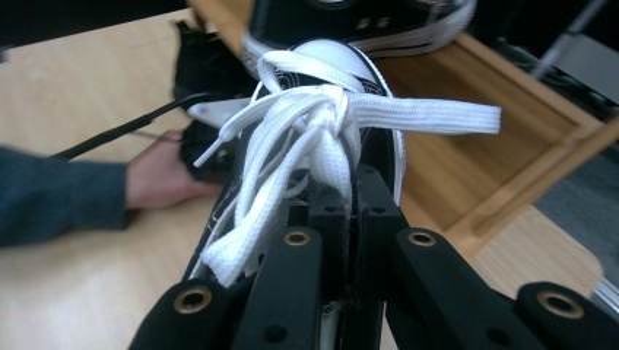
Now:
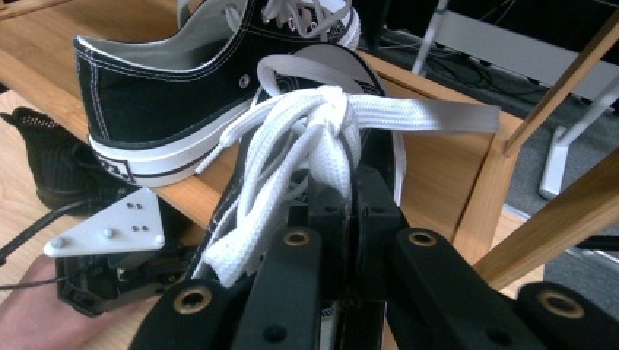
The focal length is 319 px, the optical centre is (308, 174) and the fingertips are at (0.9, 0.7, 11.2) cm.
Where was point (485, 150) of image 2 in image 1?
[554, 139]
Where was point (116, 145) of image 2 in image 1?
[265, 41]
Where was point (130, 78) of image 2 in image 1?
out of view
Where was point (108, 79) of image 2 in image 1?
out of view
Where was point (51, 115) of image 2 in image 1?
[212, 23]
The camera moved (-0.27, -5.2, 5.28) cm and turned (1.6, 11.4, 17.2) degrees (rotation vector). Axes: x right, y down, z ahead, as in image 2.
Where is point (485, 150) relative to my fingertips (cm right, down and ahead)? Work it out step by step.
Match in image 1: (554, 139)
Lens distortion: small
With the camera's turn undone = (554, 139) rotated by (-1.6, -11.4, -17.2) degrees = (448, 97)
Shift in y = 97 - 150 = -53 px
Pixels from centre = 97 - 174 = -77 px
Depth = (focal length * move down - pixels from centre * move ahead) / shift = (319 * (-5.2) - (-77) * 5.28) / (-53) = (-1658.8 - (-406.56)) / (-53) = -1252.24 / (-53) = 23.6 cm
Right of the camera = (x - centre x) * depth / focal length = (485 - 308) * 23.6 / 319 = 13.1 cm
Down from the camera = (y - centre y) * depth / focal length = (150 - 174) * 23.6 / 319 = -1.8 cm
From the fingertips = (right, down, depth) - fingertips = (13.1, -1.8, 23.6) - (0.9, 0.7, 11.2) = (12.2, -2.5, 12.4) cm
Would closing now pinch that exact spot? no
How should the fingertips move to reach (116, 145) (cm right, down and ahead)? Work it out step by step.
Match in image 1: (265, 41)
Lens distortion: small
With the camera's turn undone = (265, 41) rotated by (-1.6, -11.4, -17.2) degrees = (161, 73)
Shift in y = 73 - 145 = -72 px
Pixels from centre = 73 - 174 = -101 px
Depth = (focal length * move down - pixels from centre * move ahead) / shift = (319 * (-5.2) - (-101) * 5.28) / (-72) = (-1658.8 - (-533.28)) / (-72) = -1125.52 / (-72) = 15.6 cm
Right of the camera: about -9.5 cm
Down from the camera: about -1.5 cm
From the fingertips = (right, down, depth) - fingertips = (-9.5, -1.5, 15.6) - (0.9, 0.7, 11.2) = (-10.4, -2.2, 4.4) cm
Would closing now pinch that exact spot? no
